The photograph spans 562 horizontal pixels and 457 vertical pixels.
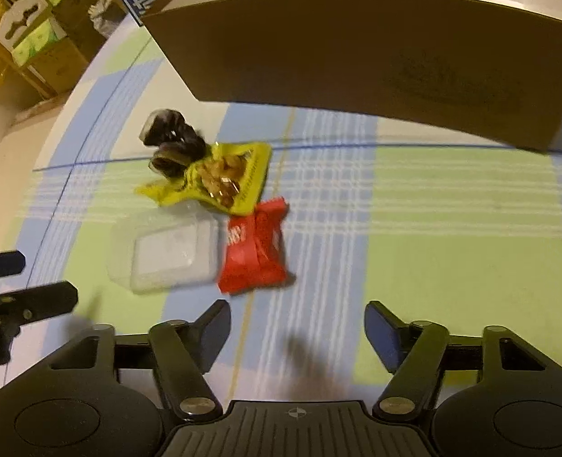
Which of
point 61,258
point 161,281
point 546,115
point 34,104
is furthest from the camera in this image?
point 34,104

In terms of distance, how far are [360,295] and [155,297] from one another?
158mm

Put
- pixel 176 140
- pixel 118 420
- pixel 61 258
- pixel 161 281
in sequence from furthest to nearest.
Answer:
pixel 61 258
pixel 176 140
pixel 161 281
pixel 118 420

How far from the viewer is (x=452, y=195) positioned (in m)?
0.218

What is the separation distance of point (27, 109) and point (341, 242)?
5.599 ft

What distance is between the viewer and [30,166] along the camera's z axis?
978mm

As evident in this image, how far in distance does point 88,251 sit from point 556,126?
0.421 meters

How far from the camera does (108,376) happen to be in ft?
0.206

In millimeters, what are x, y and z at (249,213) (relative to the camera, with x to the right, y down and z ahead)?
(-23, -11, 252)

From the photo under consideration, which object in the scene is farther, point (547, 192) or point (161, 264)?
point (161, 264)

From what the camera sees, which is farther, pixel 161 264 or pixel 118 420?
pixel 161 264

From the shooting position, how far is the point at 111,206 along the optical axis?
31.8 cm

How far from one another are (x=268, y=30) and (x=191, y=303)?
0.207 meters

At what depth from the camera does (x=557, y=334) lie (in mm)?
154

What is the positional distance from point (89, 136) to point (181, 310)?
0.296 meters

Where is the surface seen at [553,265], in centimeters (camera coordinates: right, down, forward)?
(18.0, 2.5, 17.2)

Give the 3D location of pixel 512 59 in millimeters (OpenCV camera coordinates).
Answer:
(138, -102, 151)

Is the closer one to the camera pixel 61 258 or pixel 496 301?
pixel 496 301

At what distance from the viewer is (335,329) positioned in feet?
0.673

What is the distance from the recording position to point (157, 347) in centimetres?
8.1

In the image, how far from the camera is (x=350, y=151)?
258 mm

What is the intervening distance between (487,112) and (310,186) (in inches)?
5.73

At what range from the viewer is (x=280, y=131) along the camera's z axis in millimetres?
288
